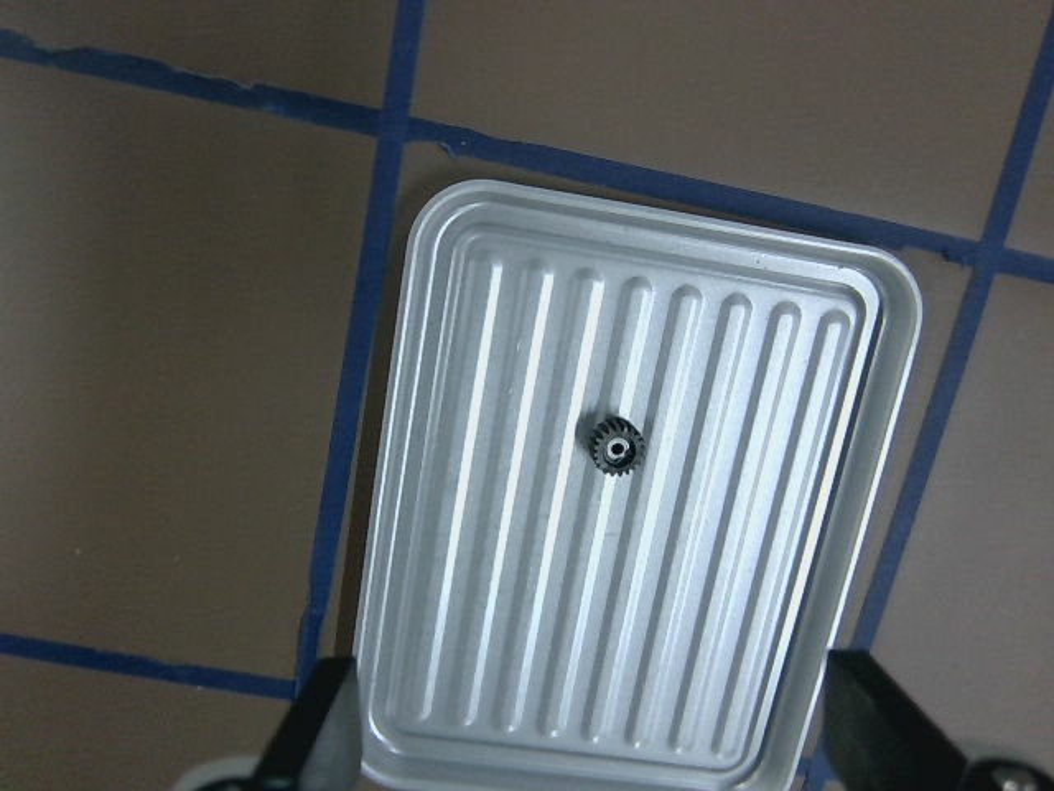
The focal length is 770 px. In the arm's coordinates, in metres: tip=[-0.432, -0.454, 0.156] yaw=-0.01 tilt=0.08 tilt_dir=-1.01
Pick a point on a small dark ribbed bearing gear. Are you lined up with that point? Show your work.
Small dark ribbed bearing gear: pixel (616, 444)
Going straight down, the gripper lands at: (542, 467)
Offset right in the image ≈ 0.030 m
Offset up in the image ≈ 0.010 m
Image right, in the arm's axes = (cos(yaw), sin(yaw)) = (cos(-0.01), sin(-0.01)) = (1.000, -0.010)
Image up, in the arm's axes = (-sin(yaw), cos(yaw)) = (0.010, 1.000)
Move = offset right * image right + offset up * image up = 0.030 * (1.000, -0.010) + 0.010 * (0.010, 1.000) = (0.030, 0.010) m
Target = tip + move = (-0.432, -0.454) + (0.030, 0.010) = (-0.402, -0.444) m
Length of the move = sqrt(0.030^2 + 0.010^2) = 0.032 m
Lined up (within 0.02 m)? 0.032 >= 0.02, so no
